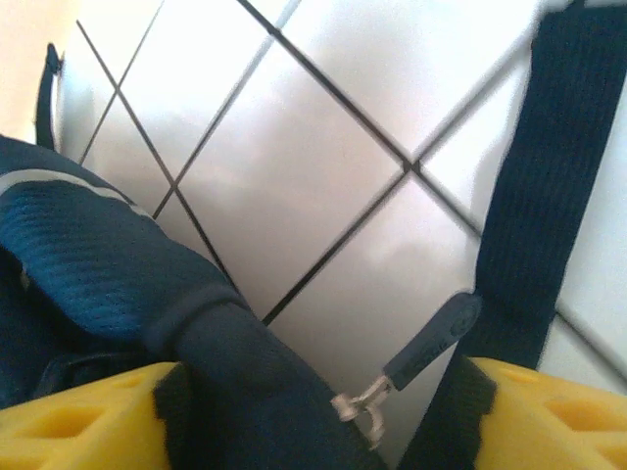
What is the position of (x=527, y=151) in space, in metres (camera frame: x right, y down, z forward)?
(0.066, -0.027, 0.118)

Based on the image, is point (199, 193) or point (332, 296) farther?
point (199, 193)

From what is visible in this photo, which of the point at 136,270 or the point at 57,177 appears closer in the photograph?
the point at 136,270

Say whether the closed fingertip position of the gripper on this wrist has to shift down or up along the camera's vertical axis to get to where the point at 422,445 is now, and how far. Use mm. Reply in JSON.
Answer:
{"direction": "down", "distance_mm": 35}

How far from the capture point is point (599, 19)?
0.111m

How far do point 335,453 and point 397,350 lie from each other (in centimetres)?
6.9

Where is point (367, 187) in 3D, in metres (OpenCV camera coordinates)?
(0.021, -0.020, 0.152)

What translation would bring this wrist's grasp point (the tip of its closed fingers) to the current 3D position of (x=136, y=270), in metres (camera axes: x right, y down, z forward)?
(-0.051, -0.026, 0.014)

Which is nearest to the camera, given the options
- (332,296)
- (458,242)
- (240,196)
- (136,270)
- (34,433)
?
(34,433)

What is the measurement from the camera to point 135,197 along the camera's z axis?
245mm

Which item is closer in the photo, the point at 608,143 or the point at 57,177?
the point at 608,143

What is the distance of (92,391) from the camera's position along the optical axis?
0.247ft

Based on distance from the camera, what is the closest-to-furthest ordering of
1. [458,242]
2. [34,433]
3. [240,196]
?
[34,433] < [458,242] < [240,196]

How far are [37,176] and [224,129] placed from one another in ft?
0.299

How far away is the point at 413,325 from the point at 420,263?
0.022m

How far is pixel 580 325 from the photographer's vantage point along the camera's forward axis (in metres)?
0.111

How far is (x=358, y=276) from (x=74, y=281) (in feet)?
0.313

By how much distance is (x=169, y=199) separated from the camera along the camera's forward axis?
224 mm

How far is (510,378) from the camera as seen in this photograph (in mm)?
78

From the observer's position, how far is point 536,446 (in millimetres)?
63

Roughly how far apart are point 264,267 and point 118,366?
89 mm

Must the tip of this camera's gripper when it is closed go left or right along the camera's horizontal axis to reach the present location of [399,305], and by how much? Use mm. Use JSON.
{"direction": "right", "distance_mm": 30}

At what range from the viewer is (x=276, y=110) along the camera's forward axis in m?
0.181

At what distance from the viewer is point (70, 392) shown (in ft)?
0.246

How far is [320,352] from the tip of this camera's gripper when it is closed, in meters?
0.069

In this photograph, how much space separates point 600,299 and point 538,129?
53mm

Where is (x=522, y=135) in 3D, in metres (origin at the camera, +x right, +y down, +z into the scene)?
(0.065, -0.032, 0.120)
